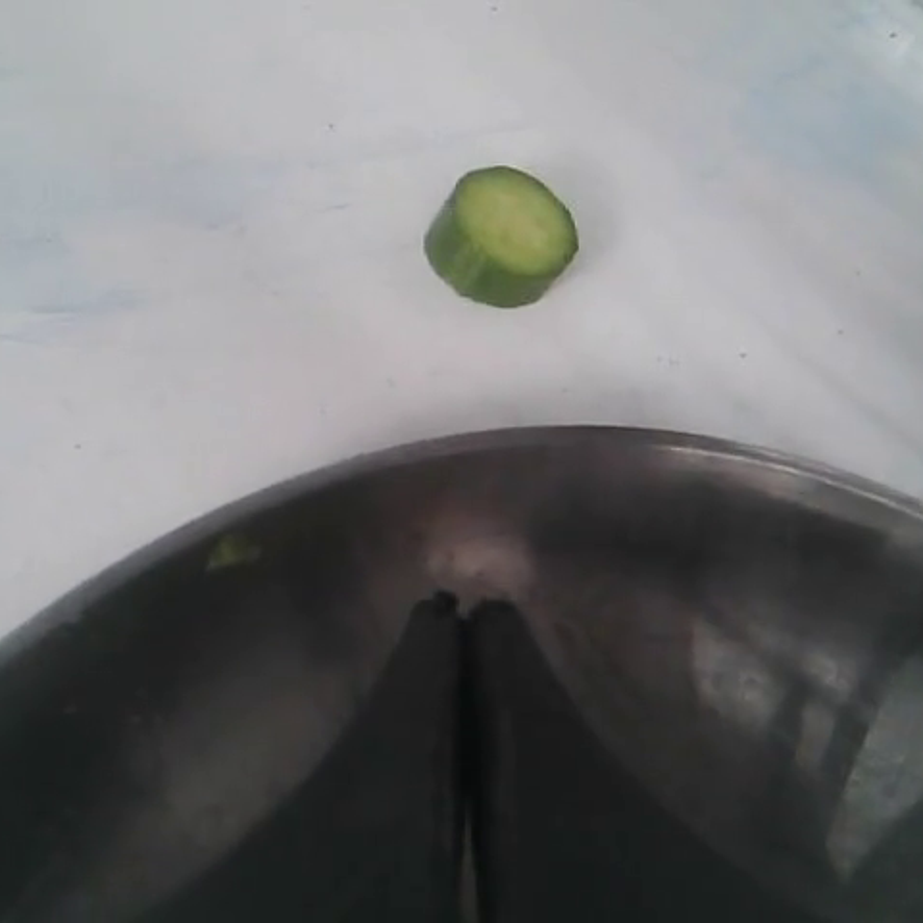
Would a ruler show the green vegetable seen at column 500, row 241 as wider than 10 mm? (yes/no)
yes
